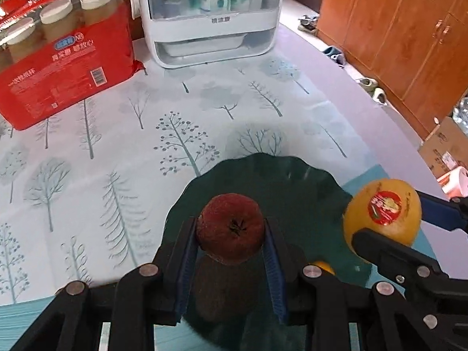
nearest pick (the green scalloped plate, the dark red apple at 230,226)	The dark red apple
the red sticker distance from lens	11.3 cm
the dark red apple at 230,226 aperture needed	3.1 cm
